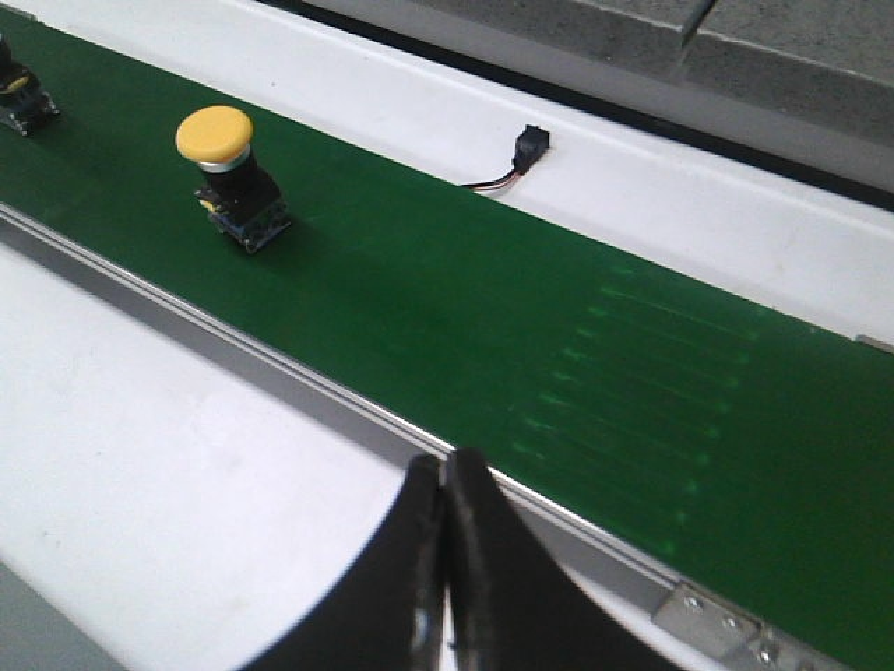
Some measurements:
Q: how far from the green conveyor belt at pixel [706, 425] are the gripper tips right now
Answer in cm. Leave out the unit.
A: 23.3
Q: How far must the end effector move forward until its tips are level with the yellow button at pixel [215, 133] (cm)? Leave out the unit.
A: 25.2
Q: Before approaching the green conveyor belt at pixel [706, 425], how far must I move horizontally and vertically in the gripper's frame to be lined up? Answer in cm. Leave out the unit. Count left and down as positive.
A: -11.6, +8.6
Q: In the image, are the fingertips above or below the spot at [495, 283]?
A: below
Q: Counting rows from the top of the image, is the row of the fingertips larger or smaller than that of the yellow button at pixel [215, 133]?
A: larger
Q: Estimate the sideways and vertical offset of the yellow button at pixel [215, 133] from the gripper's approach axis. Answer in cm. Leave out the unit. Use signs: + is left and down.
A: +11.6, -3.7
